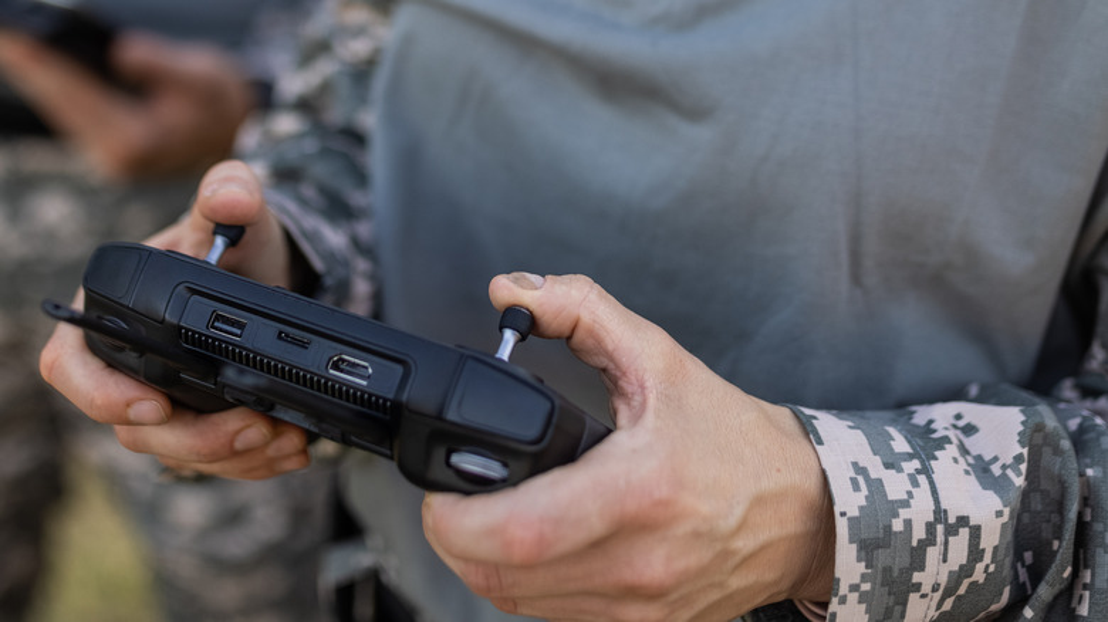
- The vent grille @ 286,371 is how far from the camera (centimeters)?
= 31.8
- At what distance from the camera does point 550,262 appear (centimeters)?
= 45.2
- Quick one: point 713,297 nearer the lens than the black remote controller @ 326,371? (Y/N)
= N.
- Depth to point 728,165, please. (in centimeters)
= 38.9
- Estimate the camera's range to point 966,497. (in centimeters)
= 33.5
